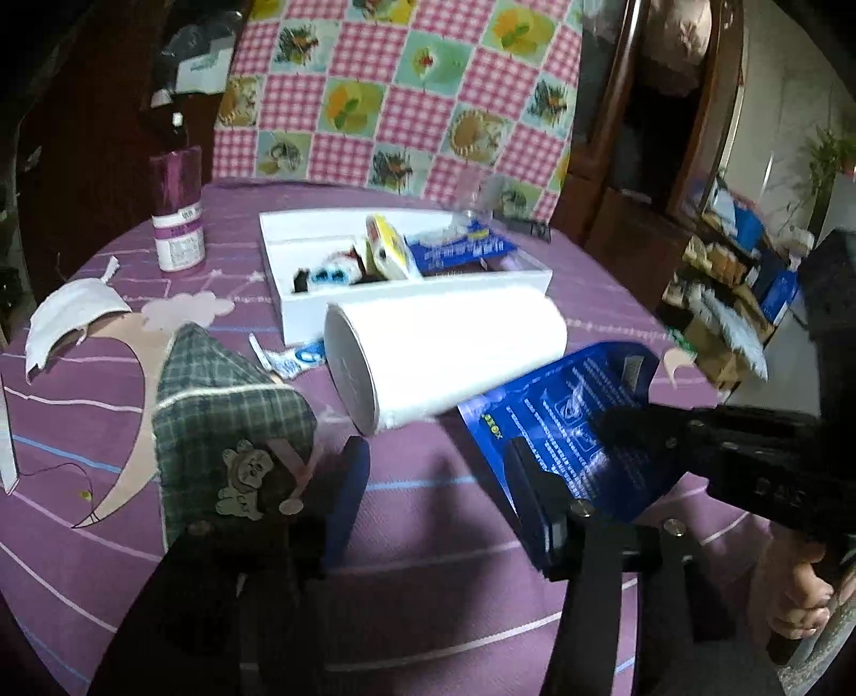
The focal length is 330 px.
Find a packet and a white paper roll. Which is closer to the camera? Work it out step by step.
Packet: pixel (307, 356), depth ≈ 21.0 cm
White paper roll: pixel (402, 358), depth ≈ 15.2 cm
Compare the depths: 15.2 < 21.0
Closer: white paper roll
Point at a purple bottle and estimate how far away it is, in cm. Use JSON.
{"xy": [185, 170], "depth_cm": 20.4}
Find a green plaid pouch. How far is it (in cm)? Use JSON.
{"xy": [218, 411], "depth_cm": 10.8}
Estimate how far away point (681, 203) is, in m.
0.48
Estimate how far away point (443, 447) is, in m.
0.18
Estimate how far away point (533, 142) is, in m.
0.54
